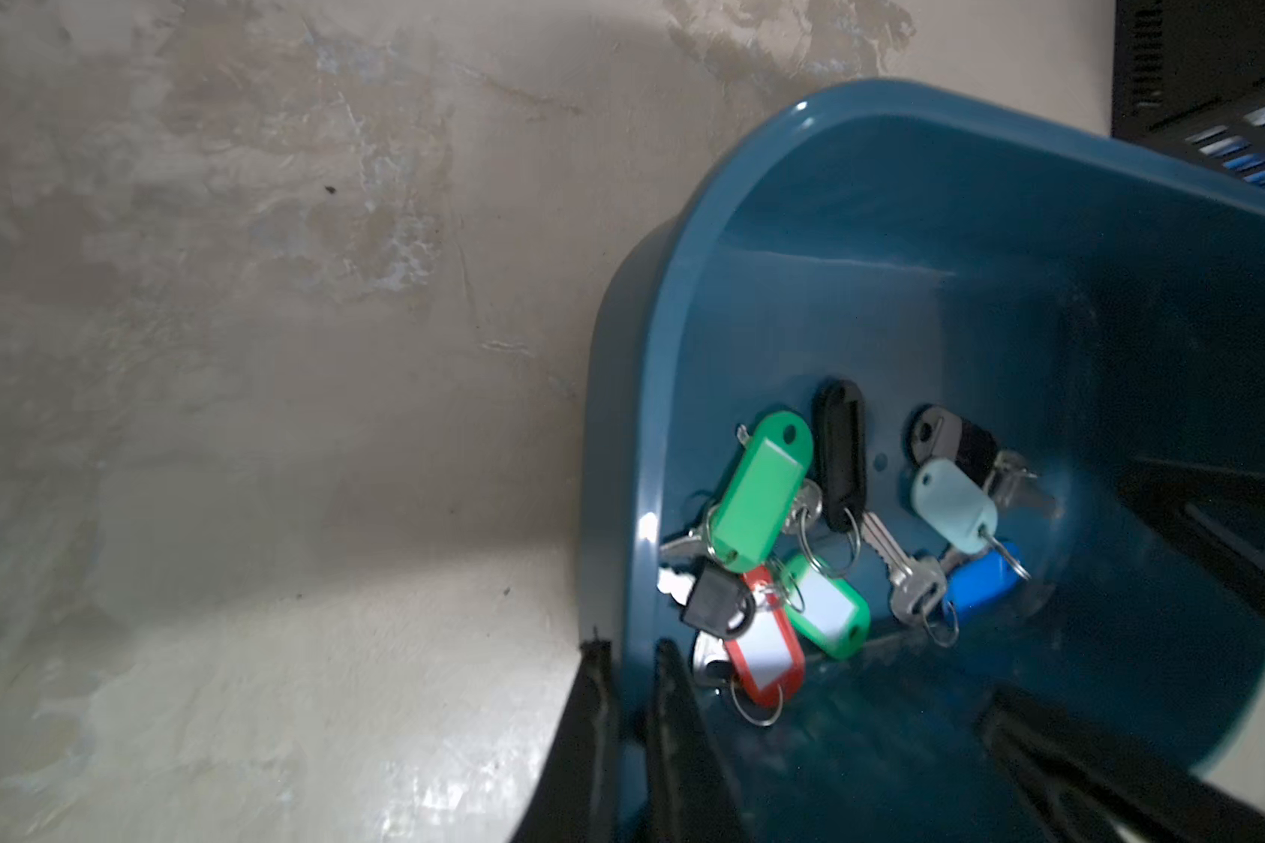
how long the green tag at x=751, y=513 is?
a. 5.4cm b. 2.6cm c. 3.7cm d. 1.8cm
a. 5.4cm
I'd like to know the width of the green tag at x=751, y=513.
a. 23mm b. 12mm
a. 23mm
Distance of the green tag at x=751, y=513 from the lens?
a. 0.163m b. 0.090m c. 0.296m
a. 0.163m
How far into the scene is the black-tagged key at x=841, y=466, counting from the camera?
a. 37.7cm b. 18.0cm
b. 18.0cm
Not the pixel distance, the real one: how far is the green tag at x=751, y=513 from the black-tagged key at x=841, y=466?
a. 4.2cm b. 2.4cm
a. 4.2cm
